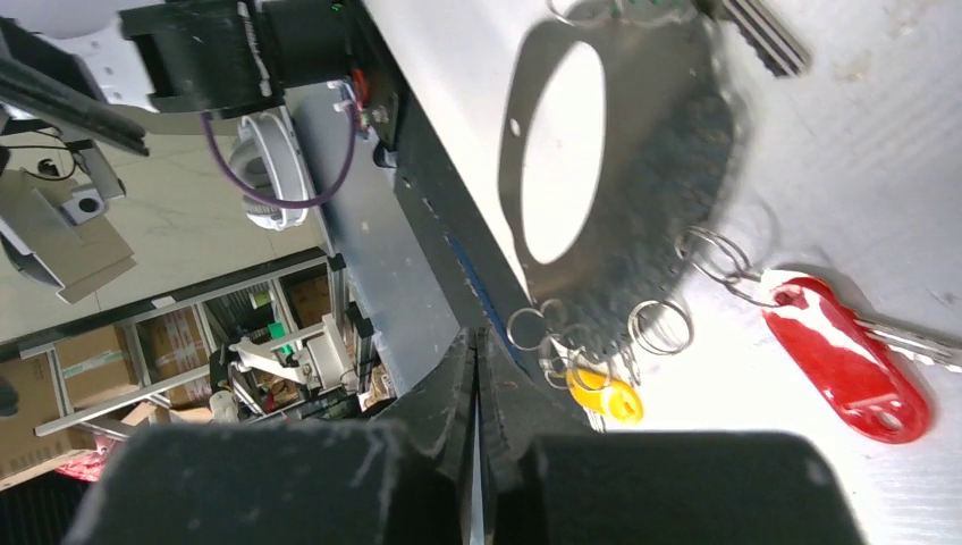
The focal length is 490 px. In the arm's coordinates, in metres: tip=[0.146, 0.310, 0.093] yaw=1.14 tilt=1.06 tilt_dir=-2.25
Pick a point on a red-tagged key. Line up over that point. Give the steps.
Red-tagged key: pixel (843, 360)
Spot straight below the gripper: (659, 260)
Error right in the picture ≈ 0.065 m
Error up in the picture ≈ 0.009 m (measured parallel to the ground, though from here the point appears below the landing spot)
Picture right, in the arm's axes = (cos(yaw), sin(yaw)) = (cos(1.14), sin(1.14)) = (0.418, 0.909)
Picture up, in the arm's axes = (-sin(yaw), cos(yaw)) = (-0.909, 0.418)
Move = error right × picture right + error up × picture up = 0.065 × (0.418, 0.909) + 0.009 × (-0.909, 0.418) = (0.019, 0.063) m
Target = tip + move = (0.146, 0.310) + (0.019, 0.063) = (0.165, 0.373) m
Length of the move = √(0.019² + 0.063²) = 0.066 m
Lined up before moving (within 0.02 m)? 0.066 ≥ 0.02, so no
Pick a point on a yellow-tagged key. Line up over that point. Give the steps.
Yellow-tagged key: pixel (613, 402)
Spot straight below the gripper: (659, 260)
Error right in the picture ≈ -0.004 m
Error up in the picture ≈ -0.088 m
Picture right, in the arm's axes = (cos(yaw), sin(yaw)) = (cos(1.14), sin(1.14)) = (0.418, 0.909)
Picture up, in the arm's axes = (-sin(yaw), cos(yaw)) = (-0.909, 0.418)
Move = error right × picture right + error up × picture up = -0.004 × (0.418, 0.909) + (-0.088) × (-0.909, 0.418) = (0.078, -0.040) m
Target = tip + move = (0.146, 0.310) + (0.078, -0.040) = (0.224, 0.270) m
Length of the move = √(0.078² + (-0.040)²) = 0.088 m
Lined up before moving (within 0.02 m)? 0.088 ≥ 0.02, so no
